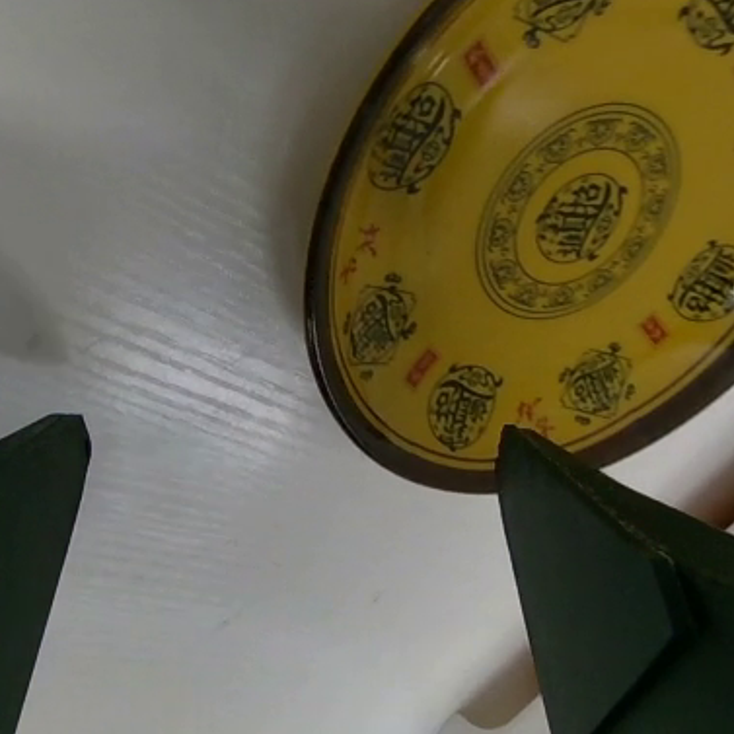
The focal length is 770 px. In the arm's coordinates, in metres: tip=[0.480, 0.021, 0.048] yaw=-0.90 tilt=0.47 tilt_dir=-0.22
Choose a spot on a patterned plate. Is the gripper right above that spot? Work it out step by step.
Patterned plate: at (610, 168)
Going straight down, the gripper lands at: (244, 360)
Offset right in the picture ≈ 0.086 m
Offset up in the picture ≈ 0.035 m
Picture right, in the arm's axes = (cos(yaw), sin(yaw)) = (cos(-0.90), sin(-0.90)) = (0.622, -0.783)
Picture up, in the arm's axes = (-sin(yaw), cos(yaw)) = (0.783, 0.622)
Move = offset right × picture right + offset up × picture up = 0.086 × (0.622, -0.783) + 0.035 × (0.783, 0.622) = (0.081, -0.046) m
Goal = tip + move = (0.480, 0.021) + (0.081, -0.046) = (0.561, -0.025) m
Length of the move = √(0.081² + (-0.046)²) = 0.093 m
Lined up (within 0.02 m)? 0.093 ≥ 0.02, so no
